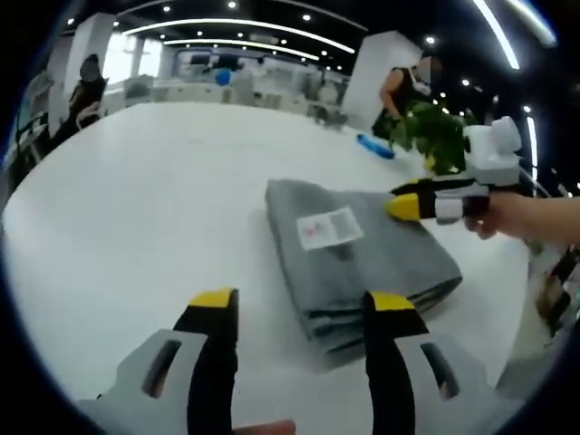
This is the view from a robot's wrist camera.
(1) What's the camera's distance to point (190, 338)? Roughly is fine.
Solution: 5 centimeters
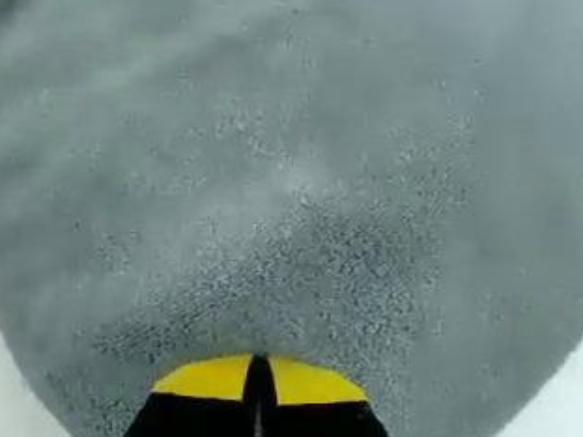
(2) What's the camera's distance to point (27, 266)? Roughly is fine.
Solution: 12 centimeters
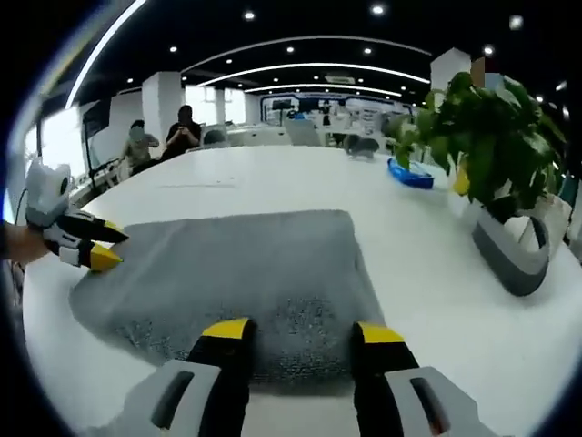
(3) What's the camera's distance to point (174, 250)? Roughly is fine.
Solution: 14 centimeters
